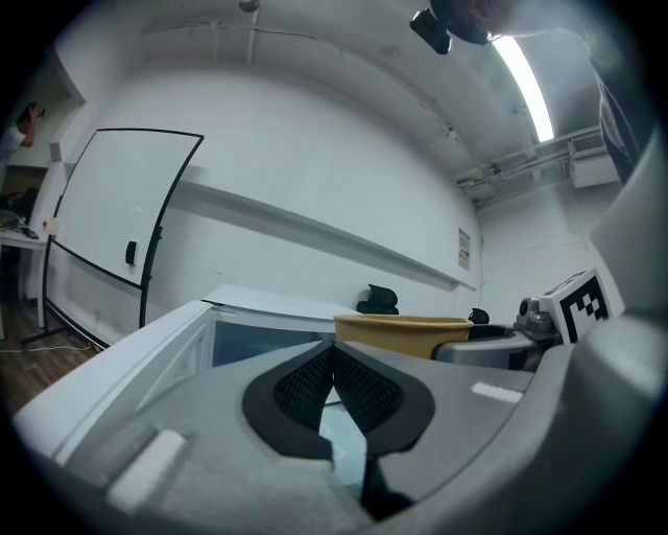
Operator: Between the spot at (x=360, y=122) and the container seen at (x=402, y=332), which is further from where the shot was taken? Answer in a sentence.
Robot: In terms of distance to the camera, between the container seen at (x=402, y=332) and the spot at (x=360, y=122) the larger belongs to the spot at (x=360, y=122).
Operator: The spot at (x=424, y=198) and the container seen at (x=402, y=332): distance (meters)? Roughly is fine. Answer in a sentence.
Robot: distance from the spot at (x=424, y=198) to the container seen at (x=402, y=332) is roughly 1.90 m
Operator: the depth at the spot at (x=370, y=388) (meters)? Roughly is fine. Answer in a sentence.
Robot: In camera coordinates, the spot at (x=370, y=388) has a depth of 0.07 m.
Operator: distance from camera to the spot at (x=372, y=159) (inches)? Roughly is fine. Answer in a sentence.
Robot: Measured from the camera, the spot at (x=372, y=159) is 51 in away.
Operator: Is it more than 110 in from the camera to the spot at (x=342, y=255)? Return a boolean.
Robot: false
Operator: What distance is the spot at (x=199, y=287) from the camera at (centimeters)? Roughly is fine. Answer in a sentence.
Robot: The spot at (x=199, y=287) is at a depth of 86 cm.
